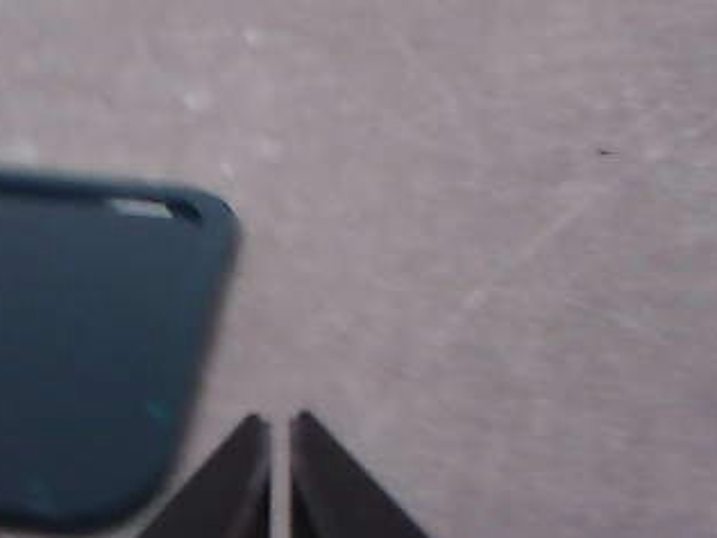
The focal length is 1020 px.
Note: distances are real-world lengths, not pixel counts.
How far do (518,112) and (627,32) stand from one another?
13.9cm

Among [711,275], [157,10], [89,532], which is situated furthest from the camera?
[157,10]

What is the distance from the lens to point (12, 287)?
1.108 feet

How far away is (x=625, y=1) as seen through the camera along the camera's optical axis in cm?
63.7

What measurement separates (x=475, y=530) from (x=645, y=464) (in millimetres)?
60

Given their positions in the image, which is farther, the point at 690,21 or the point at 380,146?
the point at 690,21

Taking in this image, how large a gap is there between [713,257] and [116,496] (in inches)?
9.74

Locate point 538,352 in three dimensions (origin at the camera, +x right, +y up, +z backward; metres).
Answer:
(0.059, -0.027, -0.345)

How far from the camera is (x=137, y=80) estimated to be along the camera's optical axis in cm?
48.4

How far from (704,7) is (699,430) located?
1.299 ft

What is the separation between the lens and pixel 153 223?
0.377m

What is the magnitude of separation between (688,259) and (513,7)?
0.863ft

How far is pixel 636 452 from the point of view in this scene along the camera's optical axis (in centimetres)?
31.2

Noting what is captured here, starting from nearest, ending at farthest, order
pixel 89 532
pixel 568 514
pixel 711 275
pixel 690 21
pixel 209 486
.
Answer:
pixel 209 486 < pixel 89 532 < pixel 568 514 < pixel 711 275 < pixel 690 21

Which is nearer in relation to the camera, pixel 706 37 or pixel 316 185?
pixel 316 185

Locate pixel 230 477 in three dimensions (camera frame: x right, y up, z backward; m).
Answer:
(-0.013, -0.021, -0.102)

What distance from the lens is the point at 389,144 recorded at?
455 mm

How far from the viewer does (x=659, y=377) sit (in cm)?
34.1

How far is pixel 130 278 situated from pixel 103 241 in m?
0.024

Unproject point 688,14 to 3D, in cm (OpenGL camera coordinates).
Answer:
(19.8, 15.4, -62.7)

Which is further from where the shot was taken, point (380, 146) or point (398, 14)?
point (398, 14)

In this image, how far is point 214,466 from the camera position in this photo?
10.5 cm

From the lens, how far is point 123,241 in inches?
14.39
